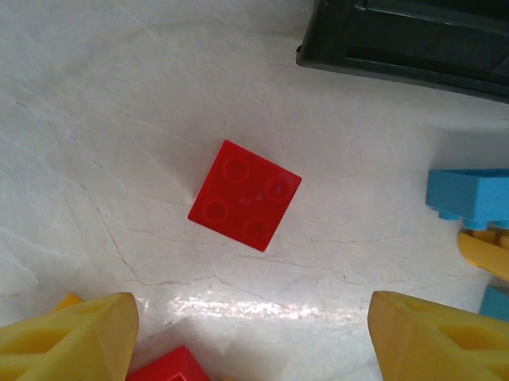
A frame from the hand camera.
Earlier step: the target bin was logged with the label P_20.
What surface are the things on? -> They are on a pale, shiny surface with marble-like veins.
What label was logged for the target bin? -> The target bin was logged with the label P_20.
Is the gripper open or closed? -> It is open
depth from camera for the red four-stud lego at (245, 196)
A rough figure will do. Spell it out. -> One hundred nine millimetres.
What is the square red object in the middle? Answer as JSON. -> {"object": "toy building brick"}
